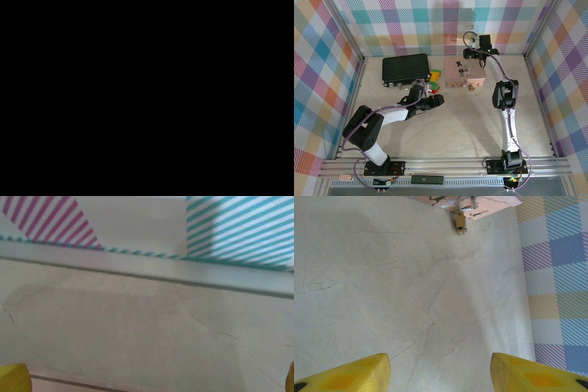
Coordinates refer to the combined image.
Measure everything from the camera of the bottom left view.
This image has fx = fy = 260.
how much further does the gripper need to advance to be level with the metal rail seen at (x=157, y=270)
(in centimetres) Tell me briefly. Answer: The approach-axis offset between the TCP and the metal rail seen at (x=157, y=270) is 14.9 cm.
